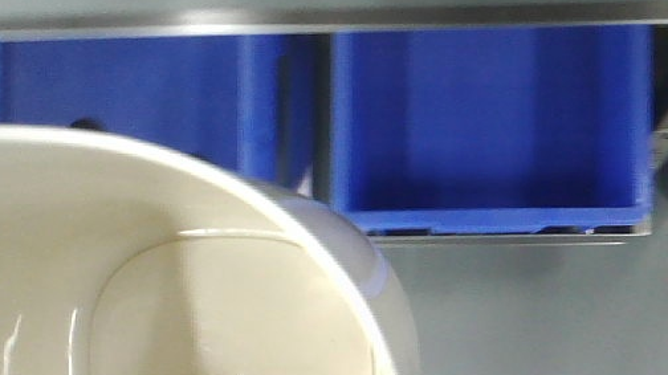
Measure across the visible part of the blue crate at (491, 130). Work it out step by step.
True size ≈ 35.9 cm
Edge pixels: (331, 134), (649, 127)
Size in pixels = √((649 - 331)² + (134 - 127)²) = 318 px
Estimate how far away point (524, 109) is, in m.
0.898
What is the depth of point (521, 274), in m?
1.062
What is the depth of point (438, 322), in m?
1.105
